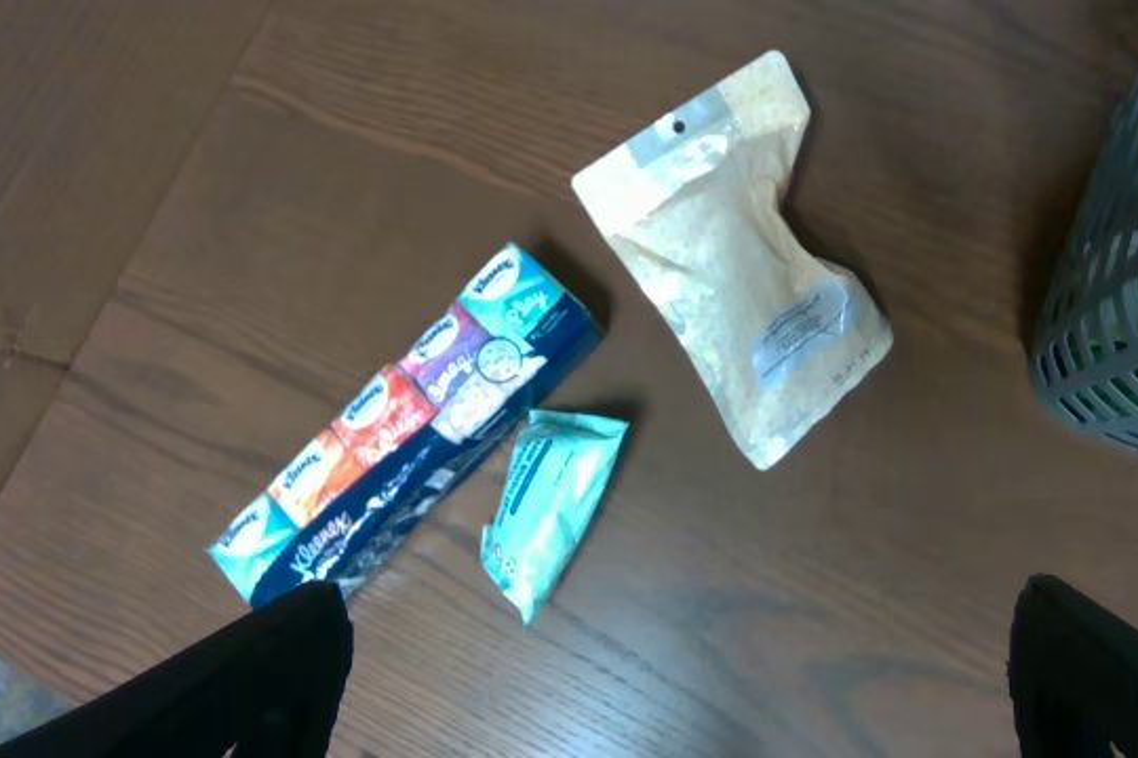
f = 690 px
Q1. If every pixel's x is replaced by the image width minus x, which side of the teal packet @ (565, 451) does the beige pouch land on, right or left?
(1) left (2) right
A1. (1) left

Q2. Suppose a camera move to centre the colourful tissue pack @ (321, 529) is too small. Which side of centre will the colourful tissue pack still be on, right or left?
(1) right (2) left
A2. (2) left

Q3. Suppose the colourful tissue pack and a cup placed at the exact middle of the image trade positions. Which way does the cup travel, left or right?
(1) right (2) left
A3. (2) left

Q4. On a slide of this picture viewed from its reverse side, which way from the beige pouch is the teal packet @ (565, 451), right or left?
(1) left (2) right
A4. (2) right

